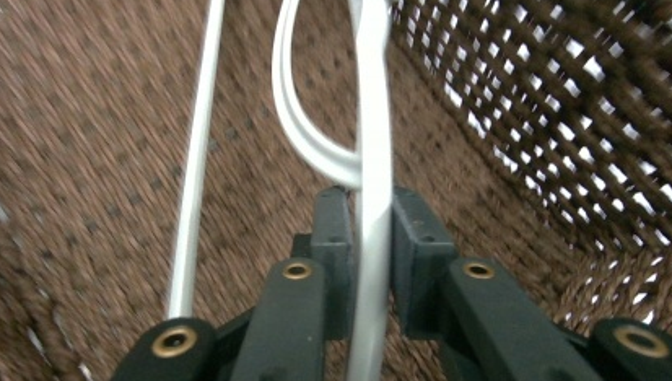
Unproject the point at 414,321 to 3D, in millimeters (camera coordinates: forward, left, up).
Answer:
(79, -18, -29)

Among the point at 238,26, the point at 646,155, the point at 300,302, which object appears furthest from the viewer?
the point at 238,26

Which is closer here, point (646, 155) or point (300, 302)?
point (300, 302)

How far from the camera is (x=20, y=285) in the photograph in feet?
0.543

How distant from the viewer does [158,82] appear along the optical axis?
20.3 cm

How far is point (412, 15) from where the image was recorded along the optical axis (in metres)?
0.207

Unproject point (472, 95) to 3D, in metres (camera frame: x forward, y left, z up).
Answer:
(0.202, -0.078, 0.055)

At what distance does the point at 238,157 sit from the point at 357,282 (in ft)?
0.421

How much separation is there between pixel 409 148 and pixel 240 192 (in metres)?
0.100

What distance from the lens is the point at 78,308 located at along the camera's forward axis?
0.166 meters

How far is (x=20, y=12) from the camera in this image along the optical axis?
20.5 cm

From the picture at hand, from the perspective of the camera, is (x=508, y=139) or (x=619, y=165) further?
(x=508, y=139)

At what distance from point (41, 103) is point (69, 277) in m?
0.097

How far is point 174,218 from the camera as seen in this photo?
0.183 meters

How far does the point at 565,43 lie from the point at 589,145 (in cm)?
4.8

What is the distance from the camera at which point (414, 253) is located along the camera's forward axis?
7.6 cm

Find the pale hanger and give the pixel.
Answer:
[371,158]

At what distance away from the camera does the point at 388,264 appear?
9.1cm
